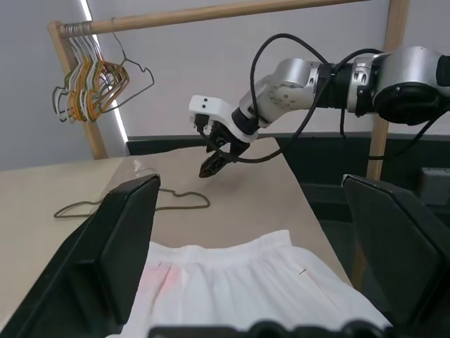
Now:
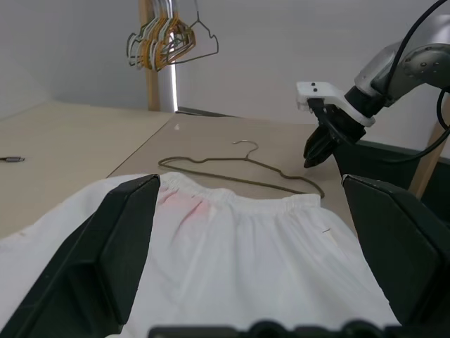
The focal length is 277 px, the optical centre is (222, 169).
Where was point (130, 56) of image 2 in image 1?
[59, 112]
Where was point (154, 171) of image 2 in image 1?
hidden
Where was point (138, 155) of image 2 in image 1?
hidden
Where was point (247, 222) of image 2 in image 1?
[222, 280]
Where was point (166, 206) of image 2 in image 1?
hidden
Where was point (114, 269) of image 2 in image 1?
on the gripper
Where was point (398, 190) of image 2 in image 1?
on the gripper
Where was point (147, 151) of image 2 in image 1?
hidden
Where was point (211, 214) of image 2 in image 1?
[182, 282]
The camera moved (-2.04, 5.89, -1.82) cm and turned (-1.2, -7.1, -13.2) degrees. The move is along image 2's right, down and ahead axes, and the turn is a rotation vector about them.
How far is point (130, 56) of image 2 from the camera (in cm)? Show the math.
Same point in image 1: (59, 112)
Lens distortion: small
Corrected for the turn = (59, 112) rotated by (1.2, 7.1, 13.2) degrees = (118, 79)
Disparity in y = 79 − 56 = 23 px
Pixels from centre = 79 − 169 = -90 px
Depth = (focal length × move down − pixels from centre × move ahead) ÷ disparity = (277 × 5.89 − (-90) × (-1.82)) ÷ 23 = (1631.53 − 163.8) ÷ 23 = 1467.73 ÷ 23 = 63.8 cm
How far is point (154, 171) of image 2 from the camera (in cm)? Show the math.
Same point in image 1: hidden, so can't triangulate
Depth ≈ 46.9 cm
